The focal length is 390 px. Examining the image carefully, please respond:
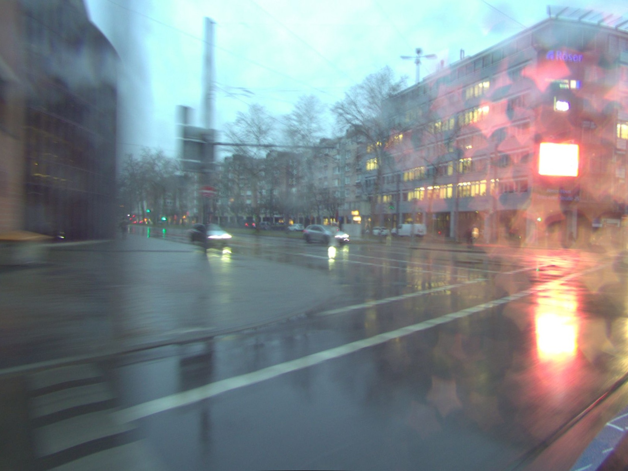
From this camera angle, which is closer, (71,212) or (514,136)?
(71,212)

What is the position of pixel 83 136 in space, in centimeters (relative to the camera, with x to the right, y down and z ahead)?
(-1232, -512, 2050)

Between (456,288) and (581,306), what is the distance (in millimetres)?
2792

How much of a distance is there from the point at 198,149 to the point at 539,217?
4051cm

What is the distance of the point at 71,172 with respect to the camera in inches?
761

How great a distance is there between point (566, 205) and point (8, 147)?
51.1 meters

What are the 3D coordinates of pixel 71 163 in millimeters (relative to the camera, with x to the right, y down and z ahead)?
(-12240, -3510, 19352)

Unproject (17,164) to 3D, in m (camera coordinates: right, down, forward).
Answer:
(-11.83, -2.73, 15.29)

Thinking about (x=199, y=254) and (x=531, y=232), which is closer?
(x=199, y=254)

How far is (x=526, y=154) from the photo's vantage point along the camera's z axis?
166 ft

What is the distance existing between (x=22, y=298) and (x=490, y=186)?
171ft

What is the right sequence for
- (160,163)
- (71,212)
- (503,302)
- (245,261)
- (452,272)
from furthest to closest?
(160,163) > (71,212) > (245,261) > (452,272) > (503,302)

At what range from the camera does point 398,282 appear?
11291mm

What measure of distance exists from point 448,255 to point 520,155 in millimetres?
37506

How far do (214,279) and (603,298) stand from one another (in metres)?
9.34

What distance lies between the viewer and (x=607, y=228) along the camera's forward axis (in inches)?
1907

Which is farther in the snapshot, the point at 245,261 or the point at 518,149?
the point at 518,149

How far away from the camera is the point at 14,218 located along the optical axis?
14960 millimetres

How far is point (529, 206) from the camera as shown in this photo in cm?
4542

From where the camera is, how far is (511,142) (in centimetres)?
4770

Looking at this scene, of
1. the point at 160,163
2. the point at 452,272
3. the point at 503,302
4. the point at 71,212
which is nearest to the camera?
the point at 503,302

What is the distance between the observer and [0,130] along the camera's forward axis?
13.2 m

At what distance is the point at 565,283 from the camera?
452 inches
